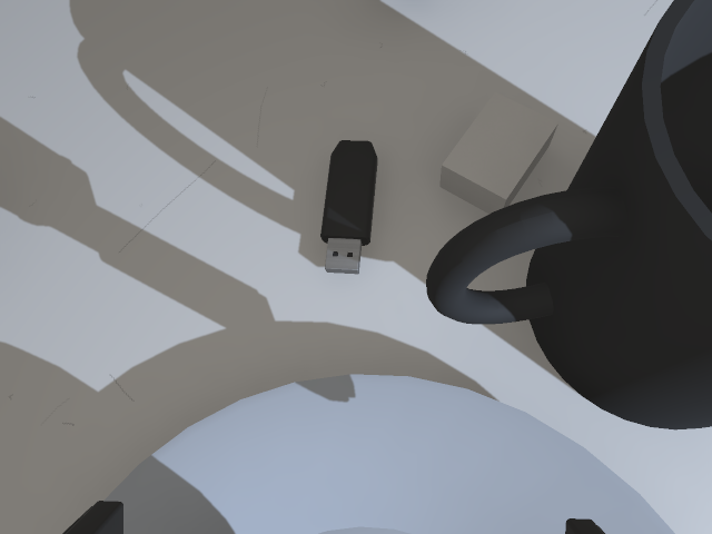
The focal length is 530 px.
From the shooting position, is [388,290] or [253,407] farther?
[388,290]

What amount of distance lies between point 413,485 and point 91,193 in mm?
169

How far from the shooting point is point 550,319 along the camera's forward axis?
16.0 centimetres

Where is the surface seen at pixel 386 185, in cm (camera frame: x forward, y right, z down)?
(20.7, 1.2, -3.2)

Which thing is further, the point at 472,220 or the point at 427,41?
the point at 427,41

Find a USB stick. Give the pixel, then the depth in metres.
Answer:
[348, 205], 0.196 metres

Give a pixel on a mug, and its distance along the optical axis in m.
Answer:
[632, 279], 0.106 m

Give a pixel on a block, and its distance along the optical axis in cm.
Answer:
(496,154), 18.9 cm

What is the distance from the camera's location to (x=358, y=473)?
16.2 centimetres

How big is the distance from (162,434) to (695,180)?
0.651 feet

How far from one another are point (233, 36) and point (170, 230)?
9.8 centimetres

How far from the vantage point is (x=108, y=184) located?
8.68 inches

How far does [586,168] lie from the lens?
124mm

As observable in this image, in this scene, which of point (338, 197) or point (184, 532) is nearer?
point (184, 532)

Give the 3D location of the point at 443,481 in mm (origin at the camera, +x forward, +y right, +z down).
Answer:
(158, 26, 63)

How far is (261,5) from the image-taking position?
0.809 feet

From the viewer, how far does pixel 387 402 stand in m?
0.16

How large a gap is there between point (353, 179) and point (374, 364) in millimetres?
68

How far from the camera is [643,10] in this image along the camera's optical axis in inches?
8.79

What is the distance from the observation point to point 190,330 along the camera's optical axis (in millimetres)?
194
